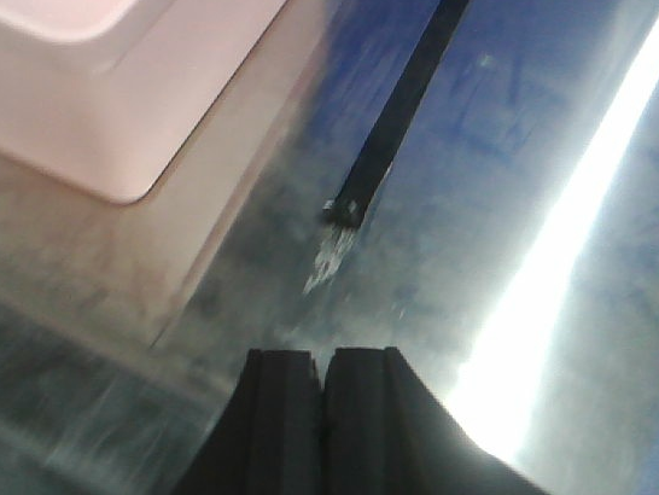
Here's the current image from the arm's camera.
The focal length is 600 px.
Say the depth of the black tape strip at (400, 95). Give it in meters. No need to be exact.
0.32 m
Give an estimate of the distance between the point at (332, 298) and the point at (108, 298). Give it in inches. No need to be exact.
4 in
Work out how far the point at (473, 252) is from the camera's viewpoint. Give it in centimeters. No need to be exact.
27 cm
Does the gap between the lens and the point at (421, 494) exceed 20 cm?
No
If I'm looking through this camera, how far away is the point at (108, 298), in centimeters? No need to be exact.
24 cm
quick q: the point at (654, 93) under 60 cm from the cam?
Yes
